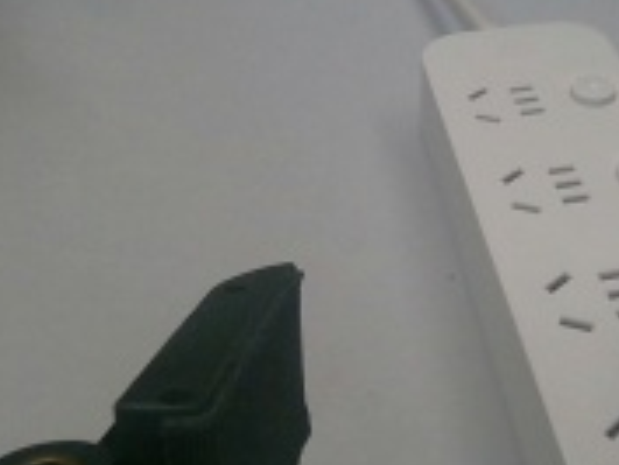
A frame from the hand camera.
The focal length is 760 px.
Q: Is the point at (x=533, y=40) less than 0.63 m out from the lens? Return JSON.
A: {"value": true}
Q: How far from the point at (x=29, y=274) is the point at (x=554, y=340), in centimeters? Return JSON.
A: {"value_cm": 16.3}
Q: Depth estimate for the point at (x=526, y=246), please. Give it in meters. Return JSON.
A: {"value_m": 0.190}
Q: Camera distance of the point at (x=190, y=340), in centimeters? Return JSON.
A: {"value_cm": 8.4}
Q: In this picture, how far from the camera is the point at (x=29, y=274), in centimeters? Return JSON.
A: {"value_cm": 24.9}
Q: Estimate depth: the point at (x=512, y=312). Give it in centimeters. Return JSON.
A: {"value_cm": 17.5}
